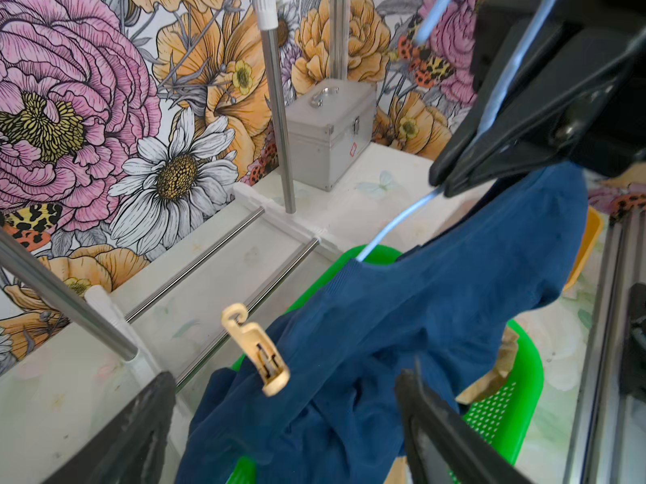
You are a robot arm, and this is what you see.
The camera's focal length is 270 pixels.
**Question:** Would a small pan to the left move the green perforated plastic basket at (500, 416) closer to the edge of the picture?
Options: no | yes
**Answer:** yes

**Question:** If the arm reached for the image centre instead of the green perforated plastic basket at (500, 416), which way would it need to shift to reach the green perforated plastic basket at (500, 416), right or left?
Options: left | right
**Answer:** right

